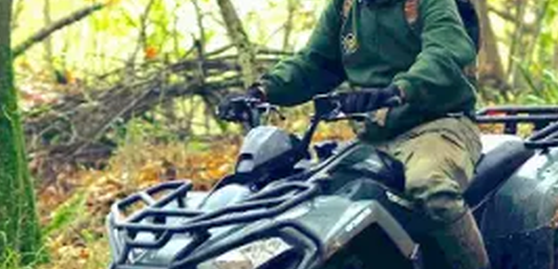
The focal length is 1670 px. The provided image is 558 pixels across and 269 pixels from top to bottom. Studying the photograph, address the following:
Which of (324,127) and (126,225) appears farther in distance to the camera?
(324,127)

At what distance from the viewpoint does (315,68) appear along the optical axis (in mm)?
7454

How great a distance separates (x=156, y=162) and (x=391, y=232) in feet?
20.0

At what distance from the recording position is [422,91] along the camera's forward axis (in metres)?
6.69

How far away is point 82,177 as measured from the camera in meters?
12.8

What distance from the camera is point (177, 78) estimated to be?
1342 centimetres

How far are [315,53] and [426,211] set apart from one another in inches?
44.5

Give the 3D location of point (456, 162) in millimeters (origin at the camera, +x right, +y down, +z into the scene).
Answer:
(711, 115, 6808)

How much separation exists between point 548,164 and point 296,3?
9.48 metres

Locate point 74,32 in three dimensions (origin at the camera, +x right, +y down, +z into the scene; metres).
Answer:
(-2.64, -1.32, 21.59)

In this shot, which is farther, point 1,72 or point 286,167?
point 1,72

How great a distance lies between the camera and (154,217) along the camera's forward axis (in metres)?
6.61

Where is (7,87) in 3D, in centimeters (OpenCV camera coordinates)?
(-173, -30, 1059)

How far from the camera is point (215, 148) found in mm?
13064

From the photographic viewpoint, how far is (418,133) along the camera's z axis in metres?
6.92

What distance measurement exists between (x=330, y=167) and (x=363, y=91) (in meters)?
0.32

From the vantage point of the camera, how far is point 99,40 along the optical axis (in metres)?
21.3

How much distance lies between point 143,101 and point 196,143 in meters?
0.61

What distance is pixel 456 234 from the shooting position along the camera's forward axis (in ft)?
21.8

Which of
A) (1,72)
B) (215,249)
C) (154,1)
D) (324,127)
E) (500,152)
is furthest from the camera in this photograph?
(154,1)

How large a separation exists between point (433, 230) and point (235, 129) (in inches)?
290

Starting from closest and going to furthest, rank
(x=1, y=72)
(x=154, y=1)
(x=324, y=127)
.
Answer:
(x=1, y=72) < (x=324, y=127) < (x=154, y=1)

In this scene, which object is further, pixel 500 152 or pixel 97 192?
pixel 97 192
